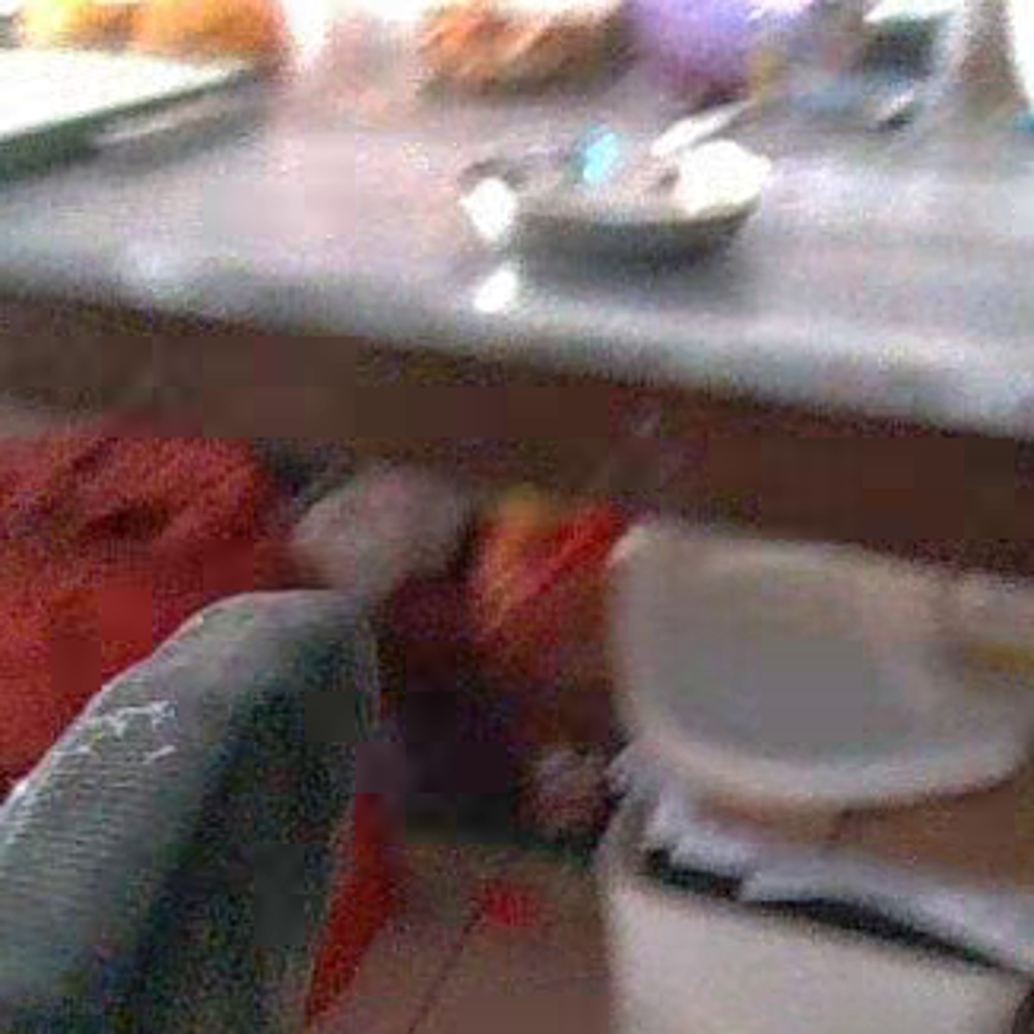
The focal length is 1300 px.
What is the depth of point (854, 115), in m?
0.845
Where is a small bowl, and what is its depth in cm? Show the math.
Pixel: (578, 223)
Endpoints: (472, 219), (760, 196)
Size in pixels = sqrt((760 - 472)^2 + (219 - 196)^2) = 289 px
True size: about 12.2 cm
Distance = focal length * true size / size in pixels = 1300 * 12.2 / 289 = 54.9 cm
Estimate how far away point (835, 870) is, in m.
0.883
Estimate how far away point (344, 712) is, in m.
0.093
